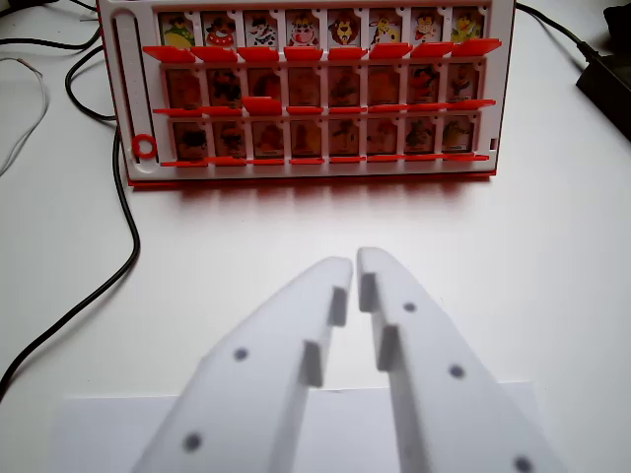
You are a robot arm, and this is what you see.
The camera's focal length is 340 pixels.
quick check: pixel (x=4, y=153) or pixel (x=160, y=265) closer to cam? Answer in a sentence.
Between pixel (x=4, y=153) and pixel (x=160, y=265), the lens is nearest to pixel (x=160, y=265).

Calculate the distance from pixel (x=213, y=183) to the game board near (x=311, y=90). A rough figure will do. Answer in a sentence.
Measured point to point, pixel (x=213, y=183) and the game board near (x=311, y=90) are 4 in apart.

Give the depth of the game board near (x=311, y=90) relative to the camera. A rough figure will do. Answer in a sentence.
The game board near (x=311, y=90) lies at roughly 11 in from the camera.

